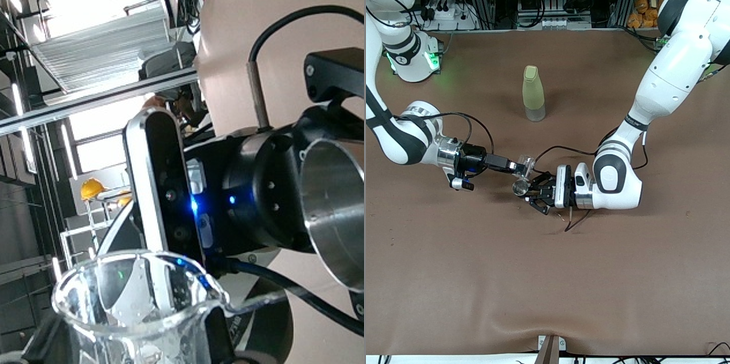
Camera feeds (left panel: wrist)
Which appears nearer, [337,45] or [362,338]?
[337,45]

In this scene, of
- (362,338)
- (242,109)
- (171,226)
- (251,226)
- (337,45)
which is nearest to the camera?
(171,226)

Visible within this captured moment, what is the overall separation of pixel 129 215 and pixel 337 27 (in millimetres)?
288

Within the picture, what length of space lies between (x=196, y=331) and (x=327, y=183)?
10.6 centimetres

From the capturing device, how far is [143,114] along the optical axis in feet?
0.762

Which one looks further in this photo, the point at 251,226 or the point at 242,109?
the point at 242,109

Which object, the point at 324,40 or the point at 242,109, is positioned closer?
the point at 324,40

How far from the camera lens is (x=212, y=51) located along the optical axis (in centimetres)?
108.4

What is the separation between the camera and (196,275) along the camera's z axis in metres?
0.160

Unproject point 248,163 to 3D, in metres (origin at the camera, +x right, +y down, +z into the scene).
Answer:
(0.038, -0.011, 0.258)

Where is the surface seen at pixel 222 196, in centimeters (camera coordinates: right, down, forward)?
(2.4, 0.9, 27.3)

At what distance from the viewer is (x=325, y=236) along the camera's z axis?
21.8 centimetres

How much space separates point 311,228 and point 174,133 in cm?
8.4

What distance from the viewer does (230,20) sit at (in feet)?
2.701

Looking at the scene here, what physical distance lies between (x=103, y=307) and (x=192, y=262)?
3.8 cm

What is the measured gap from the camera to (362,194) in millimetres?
200

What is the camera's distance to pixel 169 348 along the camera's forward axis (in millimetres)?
138

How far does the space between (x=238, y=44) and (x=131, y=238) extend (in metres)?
0.609

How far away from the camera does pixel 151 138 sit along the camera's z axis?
230 millimetres

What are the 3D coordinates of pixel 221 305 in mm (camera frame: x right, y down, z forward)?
(13, 42, 153)

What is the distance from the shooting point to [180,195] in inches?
9.36

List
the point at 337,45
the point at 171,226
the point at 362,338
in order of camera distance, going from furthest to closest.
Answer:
the point at 362,338, the point at 337,45, the point at 171,226
